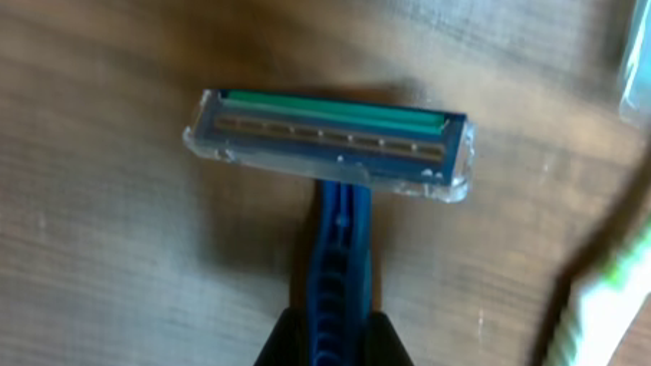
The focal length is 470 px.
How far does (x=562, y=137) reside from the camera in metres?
0.087

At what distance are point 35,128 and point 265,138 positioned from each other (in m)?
0.046

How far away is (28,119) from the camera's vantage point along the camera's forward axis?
8.6 centimetres

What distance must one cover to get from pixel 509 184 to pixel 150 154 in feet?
0.228

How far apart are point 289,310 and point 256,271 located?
1.1cm

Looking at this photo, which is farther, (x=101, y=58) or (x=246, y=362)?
(x=246, y=362)

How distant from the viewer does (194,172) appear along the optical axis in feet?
0.296

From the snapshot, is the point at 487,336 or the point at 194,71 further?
the point at 487,336

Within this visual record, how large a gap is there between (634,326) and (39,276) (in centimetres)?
13.3

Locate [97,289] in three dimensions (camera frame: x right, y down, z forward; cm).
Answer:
(-4.8, 2.3, 10.2)

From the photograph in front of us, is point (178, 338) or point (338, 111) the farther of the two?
point (178, 338)

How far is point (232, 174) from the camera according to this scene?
0.090 m

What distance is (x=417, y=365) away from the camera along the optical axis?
4.38 inches

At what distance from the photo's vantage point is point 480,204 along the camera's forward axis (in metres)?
0.093

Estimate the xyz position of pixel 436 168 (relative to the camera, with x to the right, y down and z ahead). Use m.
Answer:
(0.016, -0.002, 0.067)

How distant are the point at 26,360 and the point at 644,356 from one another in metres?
0.146

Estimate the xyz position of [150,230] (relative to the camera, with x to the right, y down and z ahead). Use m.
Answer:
(-0.035, 0.009, 0.096)

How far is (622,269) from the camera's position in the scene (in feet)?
0.321

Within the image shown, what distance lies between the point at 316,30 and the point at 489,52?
3.0 centimetres

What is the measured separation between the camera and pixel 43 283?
0.101 m

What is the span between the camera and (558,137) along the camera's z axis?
3.42 inches
